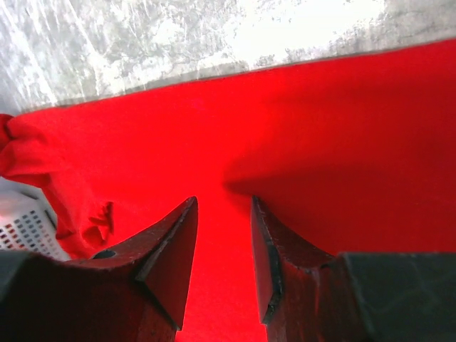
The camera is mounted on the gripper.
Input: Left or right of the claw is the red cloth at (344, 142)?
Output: right
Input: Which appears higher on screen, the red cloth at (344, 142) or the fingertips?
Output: the red cloth at (344, 142)
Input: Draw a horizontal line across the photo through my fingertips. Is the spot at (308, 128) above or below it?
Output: above
